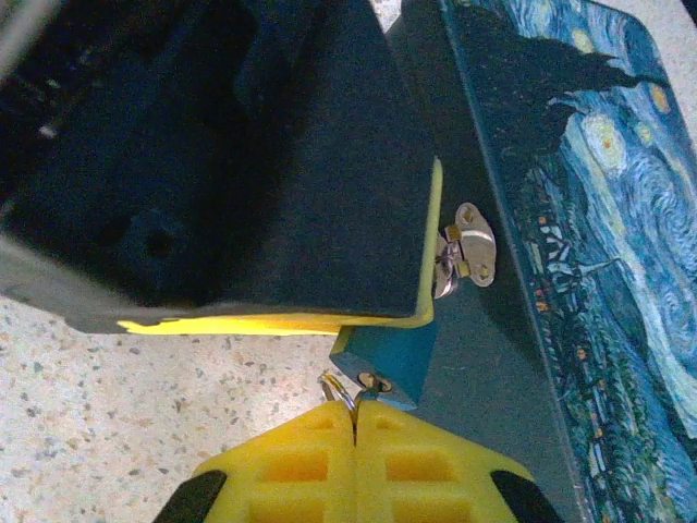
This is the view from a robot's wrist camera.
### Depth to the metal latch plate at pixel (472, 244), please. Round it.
11 cm

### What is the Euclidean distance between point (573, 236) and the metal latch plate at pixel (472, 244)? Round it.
4 cm

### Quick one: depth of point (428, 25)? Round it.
12 cm

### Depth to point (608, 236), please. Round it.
13 cm

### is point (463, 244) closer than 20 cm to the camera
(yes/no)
yes

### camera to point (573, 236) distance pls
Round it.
13 cm

